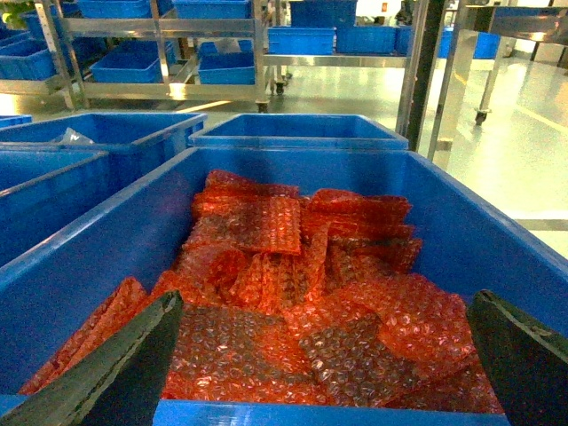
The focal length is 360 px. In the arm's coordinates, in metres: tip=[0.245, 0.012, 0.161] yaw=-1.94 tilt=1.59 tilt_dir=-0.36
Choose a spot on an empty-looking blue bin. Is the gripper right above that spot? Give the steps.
Empty-looking blue bin: pixel (51, 185)
Spot straight below the gripper: (313, 418)
Error right in the image ≈ -0.296 m
Error up in the image ≈ 0.303 m
Image right, in the arm's axes = (cos(yaw), sin(yaw)) = (cos(-1.94), sin(-1.94)) = (-0.361, -0.933)
Image up, in the arm's axes = (-sin(yaw), cos(yaw)) = (0.933, -0.361)
Move = error right · image right + error up · image up = -0.296 · (-0.361, -0.933) + 0.303 · (0.933, -0.361) = (0.390, 0.167) m
Goal = tip + move = (0.245, 0.012) + (0.390, 0.167) = (0.635, 0.179) m
Distance to move = √(0.390² + 0.167²) = 0.424 m
Lined up (within 0.02 m)? 0.424 ≥ 0.02, so no
